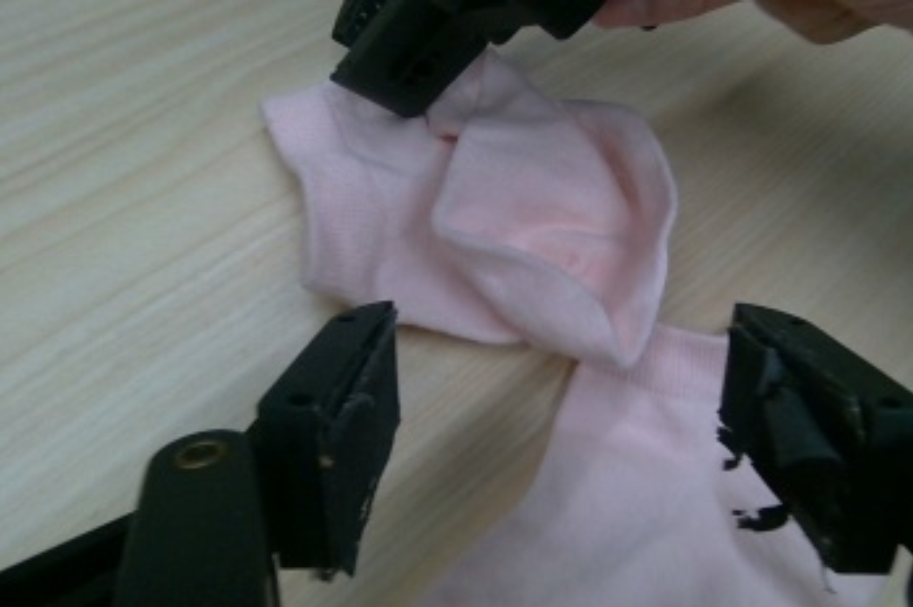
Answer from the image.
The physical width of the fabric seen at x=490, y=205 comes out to eleven centimetres.
